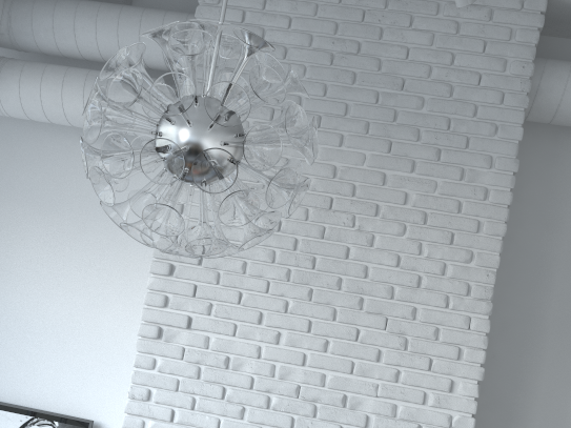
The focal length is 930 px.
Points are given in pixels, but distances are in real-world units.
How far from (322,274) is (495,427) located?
1.28 meters

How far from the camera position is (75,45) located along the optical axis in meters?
4.94

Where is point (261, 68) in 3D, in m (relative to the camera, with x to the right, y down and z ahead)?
(-0.05, -0.31, 2.04)

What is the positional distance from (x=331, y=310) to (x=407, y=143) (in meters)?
0.87

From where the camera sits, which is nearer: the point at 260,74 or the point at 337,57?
the point at 260,74

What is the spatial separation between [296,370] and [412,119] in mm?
1315

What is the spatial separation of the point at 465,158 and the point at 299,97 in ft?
2.78

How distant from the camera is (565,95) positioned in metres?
4.48

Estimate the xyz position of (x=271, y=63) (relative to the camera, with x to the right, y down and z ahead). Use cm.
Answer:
(-3, -36, 229)

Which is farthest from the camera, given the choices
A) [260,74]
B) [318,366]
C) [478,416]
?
[478,416]

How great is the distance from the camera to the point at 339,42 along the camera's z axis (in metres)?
4.55

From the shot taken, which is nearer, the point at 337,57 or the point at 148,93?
the point at 148,93

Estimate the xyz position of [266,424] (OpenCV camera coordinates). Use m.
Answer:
(-0.09, 1.00, 4.39)

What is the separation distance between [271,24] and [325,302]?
4.52 ft

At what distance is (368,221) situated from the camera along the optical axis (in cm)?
444

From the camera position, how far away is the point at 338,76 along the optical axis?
4535mm

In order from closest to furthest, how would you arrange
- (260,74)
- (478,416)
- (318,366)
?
(260,74), (318,366), (478,416)

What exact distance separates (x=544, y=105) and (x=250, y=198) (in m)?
2.86

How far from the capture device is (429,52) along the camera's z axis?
448 cm

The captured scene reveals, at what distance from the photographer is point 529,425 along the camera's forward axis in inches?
188

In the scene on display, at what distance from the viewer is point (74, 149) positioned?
5338mm

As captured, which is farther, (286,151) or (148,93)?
(286,151)

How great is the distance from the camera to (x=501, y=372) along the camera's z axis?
15.8 feet
